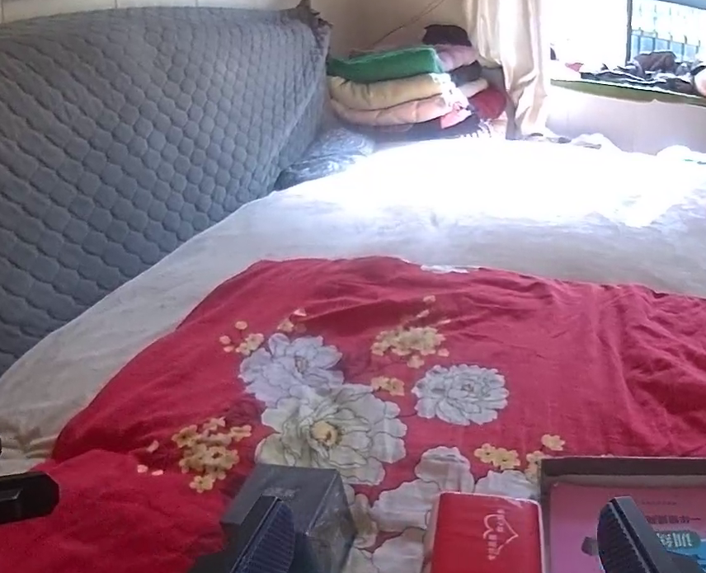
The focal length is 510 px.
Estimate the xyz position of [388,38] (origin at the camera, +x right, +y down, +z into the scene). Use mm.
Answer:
(136, -1400, 2624)

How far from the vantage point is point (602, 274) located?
2.479 feet

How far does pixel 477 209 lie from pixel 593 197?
1.030 ft

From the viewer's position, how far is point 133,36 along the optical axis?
1.007 m

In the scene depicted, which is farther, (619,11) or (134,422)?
(619,11)

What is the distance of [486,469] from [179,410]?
1.140 ft

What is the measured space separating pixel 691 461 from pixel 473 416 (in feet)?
0.727

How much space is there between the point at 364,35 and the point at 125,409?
2.637 m

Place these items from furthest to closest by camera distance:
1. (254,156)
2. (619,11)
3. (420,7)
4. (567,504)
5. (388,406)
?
(619,11) > (420,7) > (254,156) > (388,406) > (567,504)

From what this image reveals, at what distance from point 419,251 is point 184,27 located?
36.34 inches

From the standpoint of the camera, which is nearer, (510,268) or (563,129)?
(510,268)

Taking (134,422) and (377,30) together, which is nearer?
(134,422)

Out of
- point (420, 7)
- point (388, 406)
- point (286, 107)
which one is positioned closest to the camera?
point (388, 406)

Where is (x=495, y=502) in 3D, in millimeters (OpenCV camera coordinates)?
(87, 135, 290)

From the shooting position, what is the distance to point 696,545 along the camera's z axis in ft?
0.968

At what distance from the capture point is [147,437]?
0.516 meters

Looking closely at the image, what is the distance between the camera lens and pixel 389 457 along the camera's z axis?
1.473 ft

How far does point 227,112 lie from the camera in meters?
1.324

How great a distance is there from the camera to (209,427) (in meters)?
0.519

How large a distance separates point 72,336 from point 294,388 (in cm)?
43.6

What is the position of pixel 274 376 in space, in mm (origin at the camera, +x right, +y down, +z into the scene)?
(-97, 106, 606)

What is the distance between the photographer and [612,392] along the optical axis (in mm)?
487

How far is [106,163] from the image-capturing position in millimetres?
934
